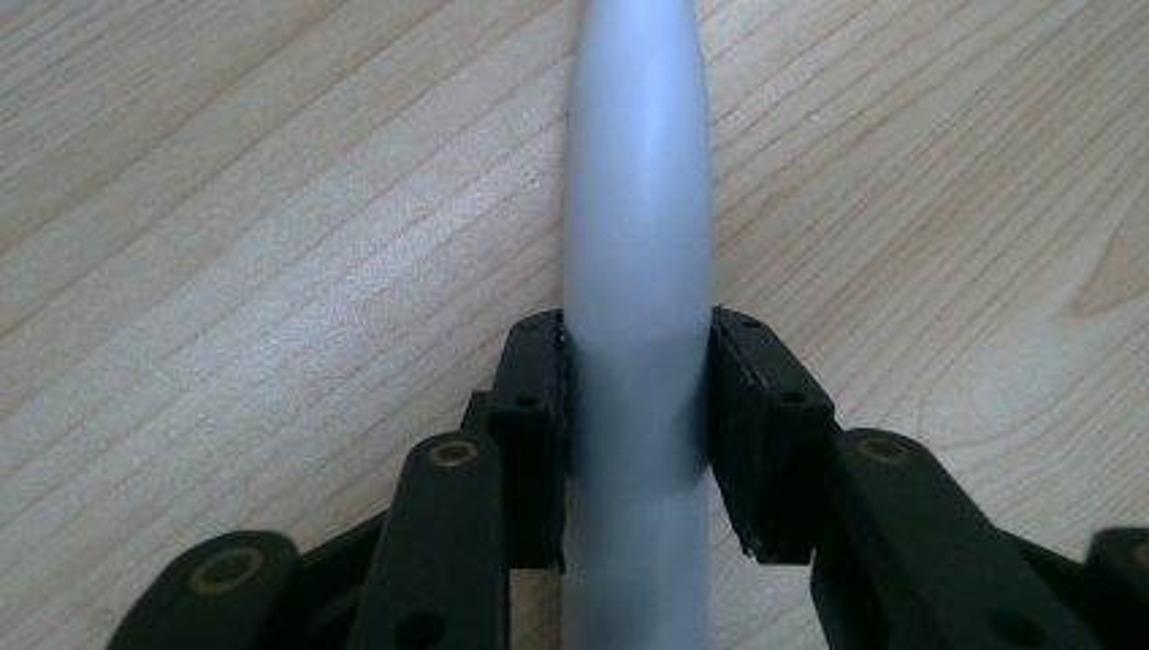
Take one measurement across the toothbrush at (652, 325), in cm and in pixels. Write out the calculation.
Real size: about 2.1 cm
Endpoints: (567, 325), (708, 325)
Size in the image = 708 - 567 = 141 px
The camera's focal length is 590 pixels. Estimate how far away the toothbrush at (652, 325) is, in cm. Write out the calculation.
Distance from the camera = focal length * real size / size in the image = 590 * 2.1 / 141 = 8.8 cm
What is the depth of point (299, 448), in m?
0.11
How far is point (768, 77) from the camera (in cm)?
11.3
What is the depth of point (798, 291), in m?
0.12
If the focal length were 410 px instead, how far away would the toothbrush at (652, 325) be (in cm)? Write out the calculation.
Distance from the camera = focal length * real size / size in the image = 410 * 2.1 / 141 = 6.1 cm
